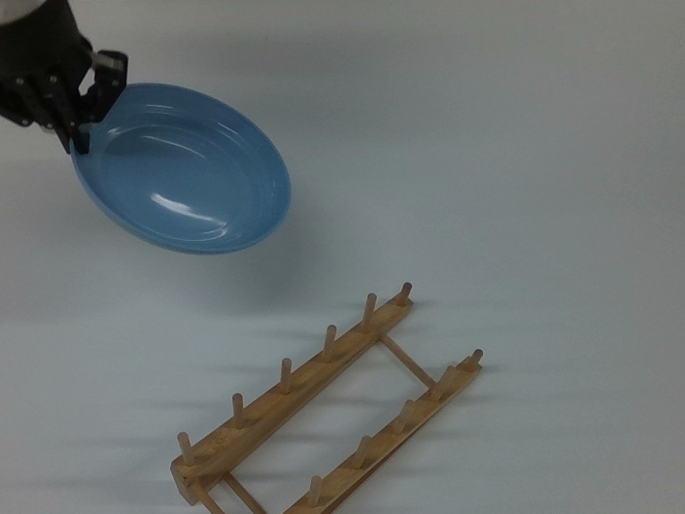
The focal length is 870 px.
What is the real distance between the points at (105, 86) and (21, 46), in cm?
8.5
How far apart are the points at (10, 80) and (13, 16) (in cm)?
10.3
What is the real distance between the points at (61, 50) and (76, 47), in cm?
1.9
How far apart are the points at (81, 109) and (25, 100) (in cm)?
4.5
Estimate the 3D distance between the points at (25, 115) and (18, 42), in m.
0.114
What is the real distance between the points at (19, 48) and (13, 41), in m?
0.008
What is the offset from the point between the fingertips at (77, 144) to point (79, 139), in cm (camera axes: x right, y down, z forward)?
0.7, 0.0, -2.3
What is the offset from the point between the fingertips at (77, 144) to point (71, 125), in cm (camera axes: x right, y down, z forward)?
0.6, -0.7, -4.2
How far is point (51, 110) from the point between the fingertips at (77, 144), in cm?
4.8
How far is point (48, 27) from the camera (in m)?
0.590
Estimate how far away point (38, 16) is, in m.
0.579
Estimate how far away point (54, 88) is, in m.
0.653
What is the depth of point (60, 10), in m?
0.595
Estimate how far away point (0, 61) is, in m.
0.601
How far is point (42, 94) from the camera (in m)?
0.671
